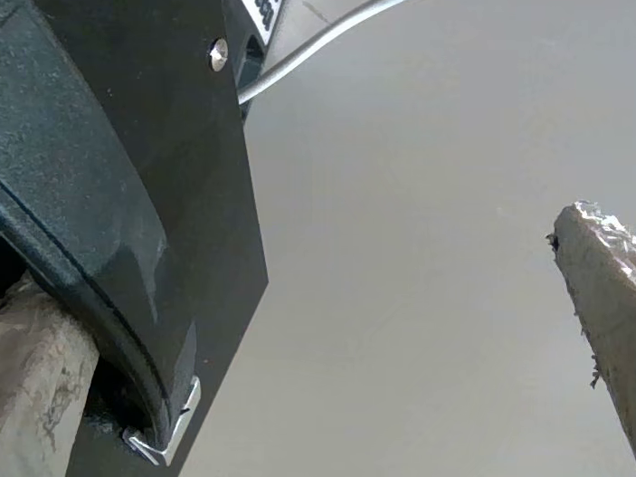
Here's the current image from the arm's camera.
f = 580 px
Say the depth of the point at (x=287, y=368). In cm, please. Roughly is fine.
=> 46 centimetres
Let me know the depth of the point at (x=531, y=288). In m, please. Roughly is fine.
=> 0.42 metres
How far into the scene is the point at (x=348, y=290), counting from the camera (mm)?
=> 455 millimetres
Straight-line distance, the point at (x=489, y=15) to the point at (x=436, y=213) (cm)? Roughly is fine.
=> 15 centimetres
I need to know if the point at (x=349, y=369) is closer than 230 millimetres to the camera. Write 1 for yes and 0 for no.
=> 0
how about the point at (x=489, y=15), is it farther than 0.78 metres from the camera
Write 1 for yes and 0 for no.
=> 0
